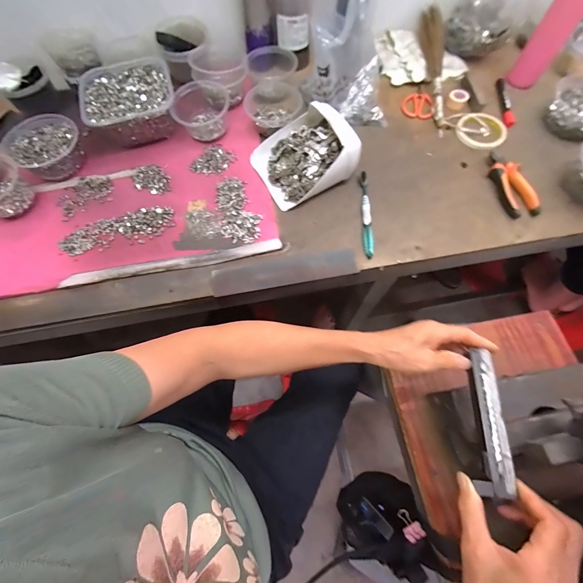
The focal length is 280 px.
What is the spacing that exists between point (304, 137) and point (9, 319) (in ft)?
1.946

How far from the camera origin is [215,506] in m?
0.303

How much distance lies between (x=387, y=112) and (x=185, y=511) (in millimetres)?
767

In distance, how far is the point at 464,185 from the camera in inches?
21.72

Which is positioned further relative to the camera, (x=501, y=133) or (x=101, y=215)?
(x=501, y=133)

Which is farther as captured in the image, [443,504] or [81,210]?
[81,210]

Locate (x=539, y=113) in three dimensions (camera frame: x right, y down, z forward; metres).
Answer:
(0.523, -0.376, 0.600)

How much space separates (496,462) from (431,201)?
1.413 ft

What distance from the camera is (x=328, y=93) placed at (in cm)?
56.4

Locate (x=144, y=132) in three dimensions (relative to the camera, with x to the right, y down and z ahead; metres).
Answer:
(-0.292, -0.315, 0.563)

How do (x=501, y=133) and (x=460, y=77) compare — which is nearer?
(x=501, y=133)

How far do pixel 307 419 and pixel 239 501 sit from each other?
17.4 centimetres

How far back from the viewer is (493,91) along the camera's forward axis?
63.1 centimetres

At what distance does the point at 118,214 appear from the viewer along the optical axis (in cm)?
52.9

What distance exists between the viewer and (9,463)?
17.8 cm

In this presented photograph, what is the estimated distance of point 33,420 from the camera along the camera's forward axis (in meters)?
0.196

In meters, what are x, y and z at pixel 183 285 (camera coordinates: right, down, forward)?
(-0.185, -0.011, 0.488)

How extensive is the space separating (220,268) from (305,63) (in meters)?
0.563

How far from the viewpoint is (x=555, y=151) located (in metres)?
0.568

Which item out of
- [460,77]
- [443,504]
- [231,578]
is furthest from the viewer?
[460,77]

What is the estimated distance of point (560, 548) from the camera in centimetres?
22.8

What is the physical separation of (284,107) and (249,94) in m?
0.095

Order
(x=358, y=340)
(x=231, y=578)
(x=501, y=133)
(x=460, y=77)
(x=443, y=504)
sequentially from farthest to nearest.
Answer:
(x=460, y=77) > (x=501, y=133) > (x=443, y=504) > (x=358, y=340) > (x=231, y=578)
